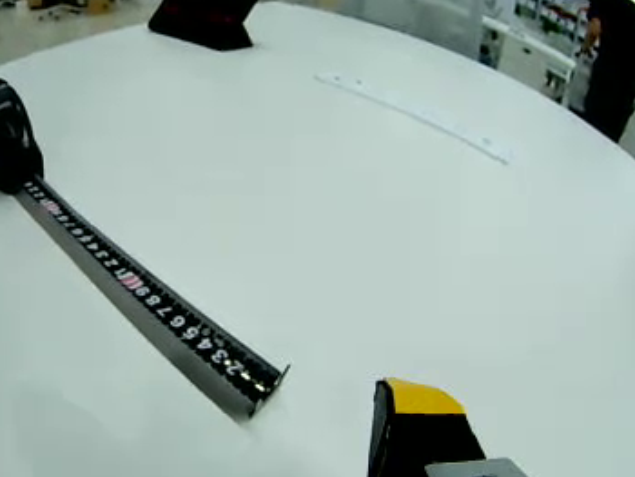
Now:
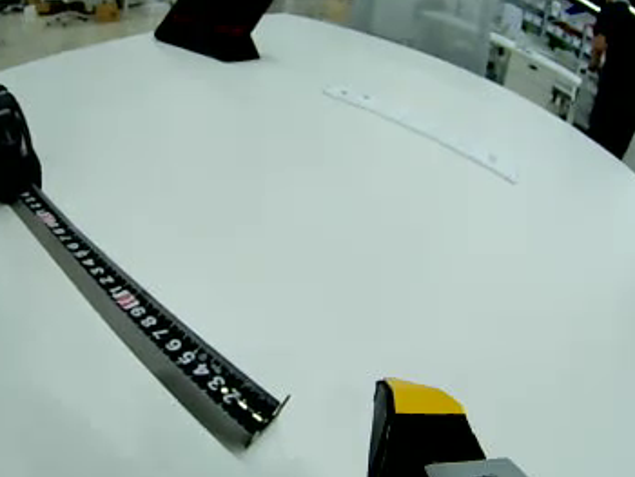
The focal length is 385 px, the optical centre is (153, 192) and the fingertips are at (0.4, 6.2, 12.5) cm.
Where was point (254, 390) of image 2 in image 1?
[257, 361]
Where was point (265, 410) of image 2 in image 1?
[267, 380]
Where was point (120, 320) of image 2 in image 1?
[125, 299]
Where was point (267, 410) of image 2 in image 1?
[269, 380]
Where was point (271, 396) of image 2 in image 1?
[272, 366]
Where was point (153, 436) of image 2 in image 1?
[154, 416]
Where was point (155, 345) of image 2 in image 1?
[160, 322]
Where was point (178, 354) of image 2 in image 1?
[182, 330]
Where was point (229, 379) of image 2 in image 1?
[232, 352]
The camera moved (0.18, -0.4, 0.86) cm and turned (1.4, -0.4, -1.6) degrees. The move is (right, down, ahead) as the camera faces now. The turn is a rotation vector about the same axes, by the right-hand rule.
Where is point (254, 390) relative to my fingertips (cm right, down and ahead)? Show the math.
Match in image 1: (257, 361)
Lens distortion: too large to triangulate
Estimated depth ≈ 15.5 cm
Right of the camera ≈ 4.6 cm
Down from the camera ≈ 9.0 cm
From the fingertips = (right, down, depth) - fingertips = (4.6, 9.0, 15.5) - (0.4, 6.2, 12.5) = (4.2, 2.8, 3.0) cm
If I closed now, would that point be between the fingertips? no
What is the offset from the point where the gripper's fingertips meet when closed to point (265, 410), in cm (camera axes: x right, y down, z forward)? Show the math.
Match in image 1: (267, 380)
Lens distortion: too large to triangulate
Estimated depth ≈ 14.6 cm
Right of the camera ≈ 5.0 cm
Down from the camera ≈ 9.7 cm
From the fingertips = (right, down, depth) - fingertips = (5.0, 9.7, 14.6) - (0.4, 6.2, 12.5) = (4.6, 3.5, 2.1) cm
If I closed now, would that point be between the fingertips? no
